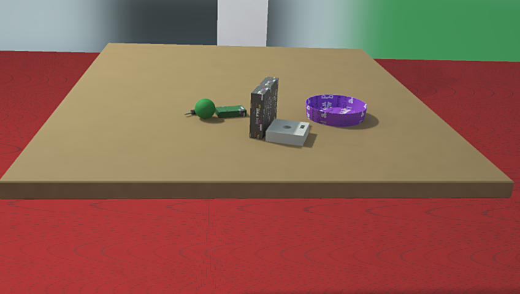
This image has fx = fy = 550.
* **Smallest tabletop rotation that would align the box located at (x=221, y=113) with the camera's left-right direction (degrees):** 19
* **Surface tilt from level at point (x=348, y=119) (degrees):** 82
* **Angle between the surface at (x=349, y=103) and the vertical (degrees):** 8
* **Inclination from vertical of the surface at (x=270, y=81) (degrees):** 89
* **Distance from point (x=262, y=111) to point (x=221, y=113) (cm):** 13.6
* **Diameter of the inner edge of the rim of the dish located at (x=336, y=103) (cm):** 12.0
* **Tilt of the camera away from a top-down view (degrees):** 67
